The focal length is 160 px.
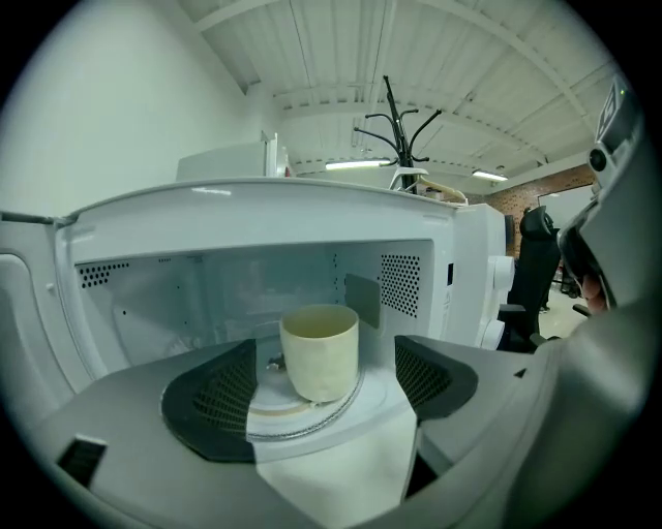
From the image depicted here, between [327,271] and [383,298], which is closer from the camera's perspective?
[383,298]

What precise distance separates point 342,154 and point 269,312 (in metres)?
3.533

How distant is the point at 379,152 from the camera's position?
2772mm

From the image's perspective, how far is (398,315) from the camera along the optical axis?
16.6cm

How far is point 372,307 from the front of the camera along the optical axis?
214 millimetres

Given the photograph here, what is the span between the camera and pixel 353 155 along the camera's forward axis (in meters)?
2.946

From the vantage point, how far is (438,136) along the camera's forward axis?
6.697ft

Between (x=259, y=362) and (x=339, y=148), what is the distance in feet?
11.383

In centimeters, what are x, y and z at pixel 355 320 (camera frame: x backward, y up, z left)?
(-15.0, -6.0, -2.7)

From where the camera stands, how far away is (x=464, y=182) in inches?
123.92

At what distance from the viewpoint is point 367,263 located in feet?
0.734

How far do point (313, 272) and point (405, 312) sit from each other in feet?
0.760

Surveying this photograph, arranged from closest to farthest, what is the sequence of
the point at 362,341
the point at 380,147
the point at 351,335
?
the point at 351,335 < the point at 362,341 < the point at 380,147

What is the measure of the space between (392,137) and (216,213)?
3329mm

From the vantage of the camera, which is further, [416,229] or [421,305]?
[421,305]

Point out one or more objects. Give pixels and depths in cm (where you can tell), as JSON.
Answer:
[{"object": "glass turntable", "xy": [272, 413]}, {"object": "microwave", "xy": [259, 206], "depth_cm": 7.5}]

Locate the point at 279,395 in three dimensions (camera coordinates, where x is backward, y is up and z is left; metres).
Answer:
(-0.147, -0.160, 0.058)

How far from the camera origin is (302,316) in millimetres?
169
